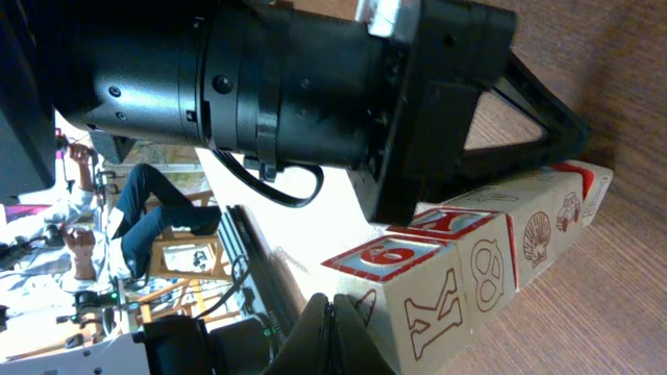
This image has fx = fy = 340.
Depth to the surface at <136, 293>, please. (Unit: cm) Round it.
About 168 cm.

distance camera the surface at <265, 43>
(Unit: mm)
Roughly 109 mm from the viewpoint.

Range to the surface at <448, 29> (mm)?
85 mm or so.

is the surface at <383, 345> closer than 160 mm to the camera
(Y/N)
Y

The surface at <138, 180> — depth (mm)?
1574 mm, roughly.

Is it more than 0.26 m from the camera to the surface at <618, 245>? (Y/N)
N

